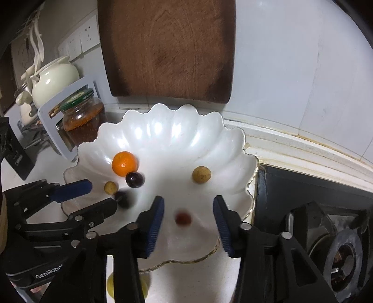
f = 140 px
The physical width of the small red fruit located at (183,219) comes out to 2 centimetres.
